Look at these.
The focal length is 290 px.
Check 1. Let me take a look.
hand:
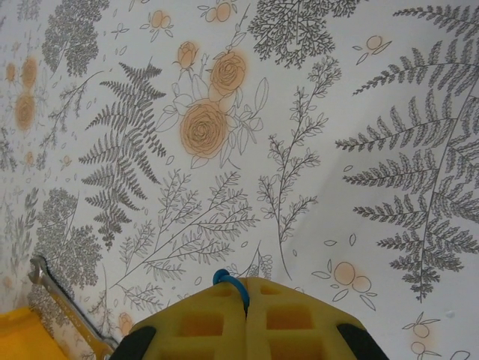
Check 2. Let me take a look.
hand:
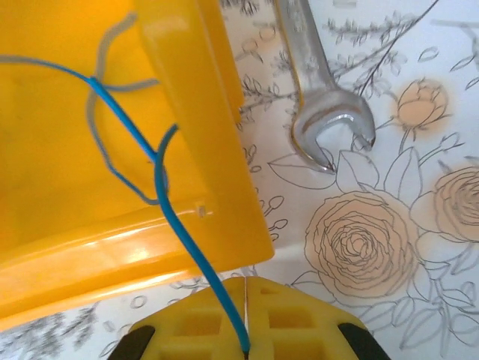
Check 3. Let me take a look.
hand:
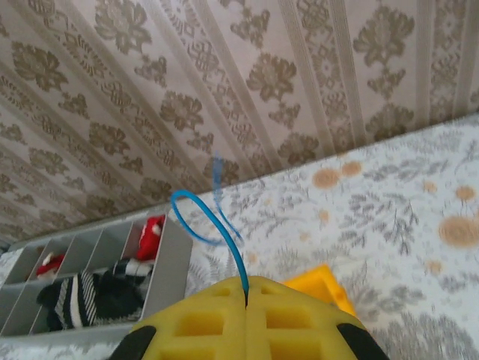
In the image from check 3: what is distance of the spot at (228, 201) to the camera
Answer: about 0.502 m
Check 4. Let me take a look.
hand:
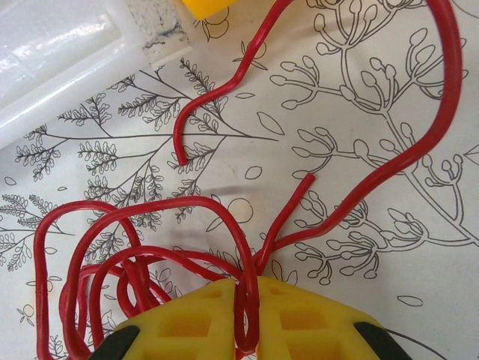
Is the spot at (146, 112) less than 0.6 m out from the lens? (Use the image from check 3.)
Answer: yes
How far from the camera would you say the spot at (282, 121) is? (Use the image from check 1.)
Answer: about 0.178 m
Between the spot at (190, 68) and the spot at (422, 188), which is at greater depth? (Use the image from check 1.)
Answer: the spot at (190, 68)
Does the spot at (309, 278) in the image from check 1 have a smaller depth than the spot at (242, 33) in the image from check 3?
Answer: yes
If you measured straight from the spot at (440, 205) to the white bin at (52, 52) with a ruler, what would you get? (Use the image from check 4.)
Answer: about 0.118 m
